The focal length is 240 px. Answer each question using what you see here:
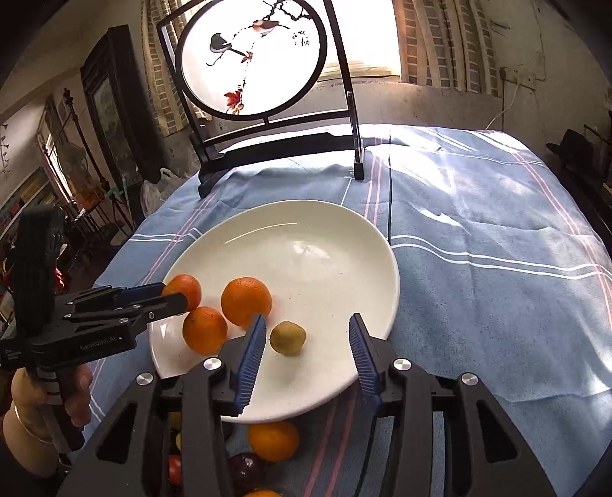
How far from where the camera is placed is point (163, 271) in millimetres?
314

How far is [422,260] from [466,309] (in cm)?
6.9

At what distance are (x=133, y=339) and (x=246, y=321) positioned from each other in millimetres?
101

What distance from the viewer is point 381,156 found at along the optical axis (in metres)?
0.419

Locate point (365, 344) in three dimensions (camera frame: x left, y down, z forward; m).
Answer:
(-0.024, 0.036, 0.093)

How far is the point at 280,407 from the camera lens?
0.447 feet

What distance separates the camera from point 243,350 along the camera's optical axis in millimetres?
89

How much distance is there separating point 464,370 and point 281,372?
0.146 meters

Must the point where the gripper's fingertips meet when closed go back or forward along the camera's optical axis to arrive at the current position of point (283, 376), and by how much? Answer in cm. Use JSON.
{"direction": "forward", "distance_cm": 4.3}

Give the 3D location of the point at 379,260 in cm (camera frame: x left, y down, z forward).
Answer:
(-6.5, 0.0, 20.7)

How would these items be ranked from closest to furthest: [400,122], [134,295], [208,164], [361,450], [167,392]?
[167,392] → [361,450] → [134,295] → [208,164] → [400,122]

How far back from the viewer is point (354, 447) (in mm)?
125

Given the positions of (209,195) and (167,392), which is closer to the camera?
(167,392)

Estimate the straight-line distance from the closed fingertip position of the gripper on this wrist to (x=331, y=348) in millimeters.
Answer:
62

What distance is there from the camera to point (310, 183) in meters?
0.403

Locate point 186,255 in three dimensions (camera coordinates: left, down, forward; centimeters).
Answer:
(15.6, -0.6, 27.5)

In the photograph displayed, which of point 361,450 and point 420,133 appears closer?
point 361,450

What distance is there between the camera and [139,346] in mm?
225

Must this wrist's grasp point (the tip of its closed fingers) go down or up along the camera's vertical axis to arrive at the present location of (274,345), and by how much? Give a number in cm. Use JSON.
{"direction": "down", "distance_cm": 3.0}

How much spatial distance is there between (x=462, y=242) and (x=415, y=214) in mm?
75

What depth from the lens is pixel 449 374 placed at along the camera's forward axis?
140mm

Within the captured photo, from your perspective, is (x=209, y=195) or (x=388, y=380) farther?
(x=209, y=195)

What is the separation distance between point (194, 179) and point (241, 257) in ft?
1.341

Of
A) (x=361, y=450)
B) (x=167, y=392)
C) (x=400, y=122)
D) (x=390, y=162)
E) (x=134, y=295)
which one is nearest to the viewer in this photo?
(x=167, y=392)

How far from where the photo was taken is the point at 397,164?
387 mm

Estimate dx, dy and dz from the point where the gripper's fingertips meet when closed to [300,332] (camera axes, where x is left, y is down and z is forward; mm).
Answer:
(6, 20, 50)

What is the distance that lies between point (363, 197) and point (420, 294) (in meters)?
0.190
